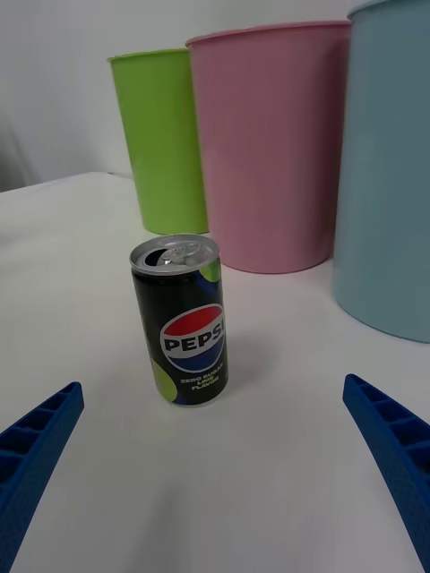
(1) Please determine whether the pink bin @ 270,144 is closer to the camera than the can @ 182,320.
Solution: No.
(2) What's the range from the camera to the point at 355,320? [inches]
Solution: It's about 12 in away.
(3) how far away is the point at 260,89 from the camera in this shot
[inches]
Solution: Its depth is about 11 in.
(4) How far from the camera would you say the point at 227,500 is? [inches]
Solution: I'd say 7 in.
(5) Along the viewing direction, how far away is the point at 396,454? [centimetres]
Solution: It's 10 cm away.
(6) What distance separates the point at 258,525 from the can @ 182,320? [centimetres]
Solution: About 11 cm.
